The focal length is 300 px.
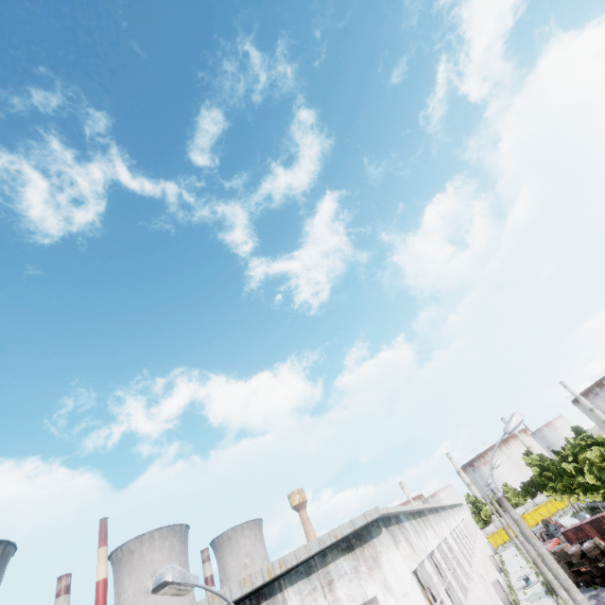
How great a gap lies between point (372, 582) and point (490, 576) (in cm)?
3078

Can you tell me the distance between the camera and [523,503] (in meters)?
78.2

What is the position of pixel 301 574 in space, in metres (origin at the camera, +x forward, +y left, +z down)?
(12.16, 0.06, 10.93)

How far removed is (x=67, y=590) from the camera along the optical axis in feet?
251

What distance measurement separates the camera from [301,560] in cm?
1187

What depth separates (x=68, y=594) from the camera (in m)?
76.2

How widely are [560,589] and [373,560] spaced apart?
705 inches

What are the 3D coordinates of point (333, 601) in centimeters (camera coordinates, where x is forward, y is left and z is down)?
(1130, -115, 1117)

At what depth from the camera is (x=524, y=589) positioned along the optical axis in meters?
35.3

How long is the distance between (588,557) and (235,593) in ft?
107

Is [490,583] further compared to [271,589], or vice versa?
[490,583]

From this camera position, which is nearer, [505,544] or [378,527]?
[378,527]

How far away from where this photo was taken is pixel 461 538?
30.2 m

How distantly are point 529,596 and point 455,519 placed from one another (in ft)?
31.8

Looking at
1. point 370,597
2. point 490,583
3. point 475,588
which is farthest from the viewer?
point 490,583

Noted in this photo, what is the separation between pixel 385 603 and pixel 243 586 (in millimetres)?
5650

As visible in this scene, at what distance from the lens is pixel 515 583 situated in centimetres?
3903

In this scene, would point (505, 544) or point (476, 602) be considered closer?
point (476, 602)

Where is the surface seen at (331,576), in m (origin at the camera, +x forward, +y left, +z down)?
(11.70, -1.12, 10.59)

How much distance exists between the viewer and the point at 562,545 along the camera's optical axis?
2825 cm

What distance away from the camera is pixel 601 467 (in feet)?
103

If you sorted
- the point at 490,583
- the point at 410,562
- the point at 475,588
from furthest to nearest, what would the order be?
the point at 490,583 > the point at 475,588 > the point at 410,562

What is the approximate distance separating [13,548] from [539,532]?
10734cm
